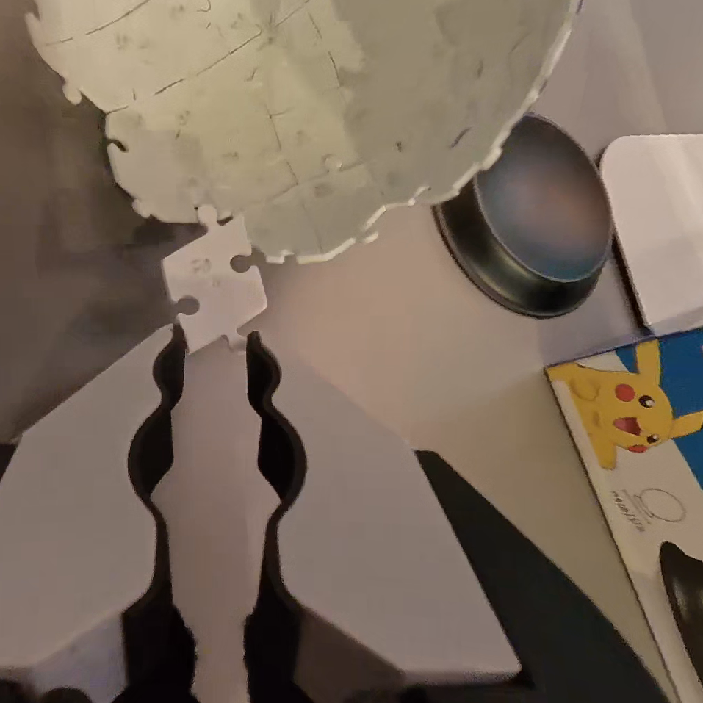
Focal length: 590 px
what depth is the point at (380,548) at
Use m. 0.079
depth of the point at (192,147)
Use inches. 7.0
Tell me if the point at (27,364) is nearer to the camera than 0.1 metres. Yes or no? no
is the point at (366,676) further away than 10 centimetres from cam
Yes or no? no
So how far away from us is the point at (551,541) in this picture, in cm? 23.4
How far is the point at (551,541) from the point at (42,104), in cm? 22.8
